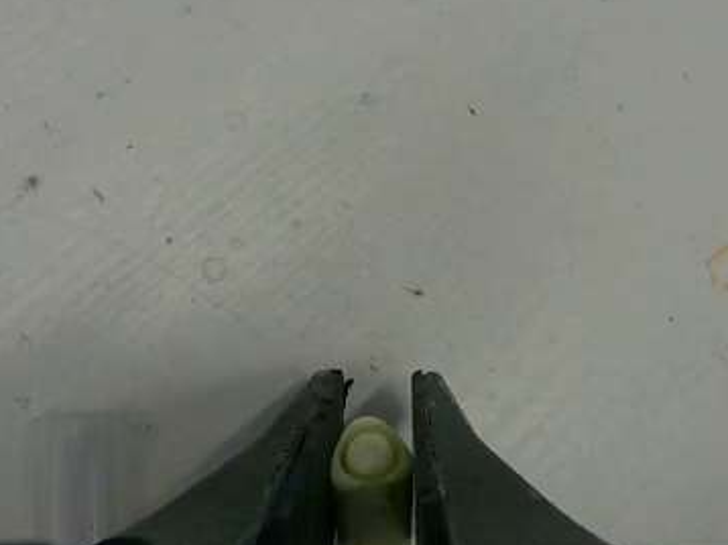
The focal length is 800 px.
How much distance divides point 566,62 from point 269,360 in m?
0.10

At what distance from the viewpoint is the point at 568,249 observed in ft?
0.57

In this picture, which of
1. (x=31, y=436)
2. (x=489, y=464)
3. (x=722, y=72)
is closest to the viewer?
(x=489, y=464)

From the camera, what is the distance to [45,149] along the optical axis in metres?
0.15

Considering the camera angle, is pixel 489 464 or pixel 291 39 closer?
pixel 489 464

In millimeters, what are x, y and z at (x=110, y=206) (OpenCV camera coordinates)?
(-46, -12, 148)

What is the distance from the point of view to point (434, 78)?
0.561ft

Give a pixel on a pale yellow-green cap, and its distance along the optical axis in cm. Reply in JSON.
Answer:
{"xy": [373, 491], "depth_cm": 11.6}

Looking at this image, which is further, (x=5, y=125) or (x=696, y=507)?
(x=696, y=507)

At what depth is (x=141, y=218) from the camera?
0.15 meters

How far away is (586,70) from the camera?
0.18m

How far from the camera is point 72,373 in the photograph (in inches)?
5.58

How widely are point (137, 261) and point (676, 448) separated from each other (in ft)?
0.40

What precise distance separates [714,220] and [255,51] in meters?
0.12

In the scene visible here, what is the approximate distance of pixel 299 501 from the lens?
0.298ft

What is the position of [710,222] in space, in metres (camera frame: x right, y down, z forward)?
(0.085, -0.012, 0.188)

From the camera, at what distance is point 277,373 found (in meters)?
0.15

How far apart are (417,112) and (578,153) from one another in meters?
0.04
